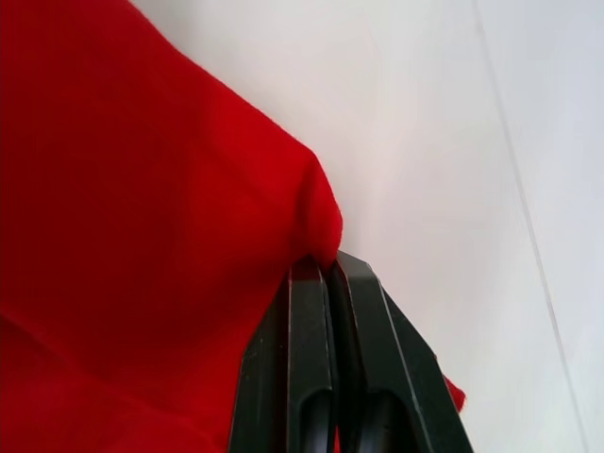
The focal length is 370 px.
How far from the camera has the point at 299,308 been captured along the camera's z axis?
0.067 meters

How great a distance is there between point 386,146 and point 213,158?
57mm

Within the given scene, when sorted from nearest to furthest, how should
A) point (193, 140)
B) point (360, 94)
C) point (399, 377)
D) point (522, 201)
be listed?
point (399, 377) → point (193, 140) → point (360, 94) → point (522, 201)

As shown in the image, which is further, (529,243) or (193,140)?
(529,243)

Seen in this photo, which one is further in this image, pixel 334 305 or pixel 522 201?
pixel 522 201

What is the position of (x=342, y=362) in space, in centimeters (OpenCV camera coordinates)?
(0.7, 2.4, 6.5)

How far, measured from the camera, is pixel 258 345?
0.063m

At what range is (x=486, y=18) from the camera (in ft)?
0.425

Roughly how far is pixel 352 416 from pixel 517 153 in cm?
12.8

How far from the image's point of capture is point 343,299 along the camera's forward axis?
7.0 cm

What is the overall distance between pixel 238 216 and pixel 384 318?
0.043 meters

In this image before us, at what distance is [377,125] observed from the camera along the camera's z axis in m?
0.114

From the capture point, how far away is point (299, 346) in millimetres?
61

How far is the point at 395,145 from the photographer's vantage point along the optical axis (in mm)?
118

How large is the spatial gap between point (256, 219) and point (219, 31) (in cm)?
4.6

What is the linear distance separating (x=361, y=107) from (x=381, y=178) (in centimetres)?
2.3

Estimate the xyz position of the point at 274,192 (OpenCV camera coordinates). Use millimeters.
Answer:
(-6, -8, 89)

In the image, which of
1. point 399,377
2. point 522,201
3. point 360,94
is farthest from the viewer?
point 522,201

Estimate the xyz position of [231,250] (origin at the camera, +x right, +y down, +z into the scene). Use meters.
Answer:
(-0.017, 0.006, 0.090)

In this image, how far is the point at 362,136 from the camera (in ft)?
0.364

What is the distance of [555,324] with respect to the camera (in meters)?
0.166

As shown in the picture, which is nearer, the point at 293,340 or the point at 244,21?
the point at 293,340
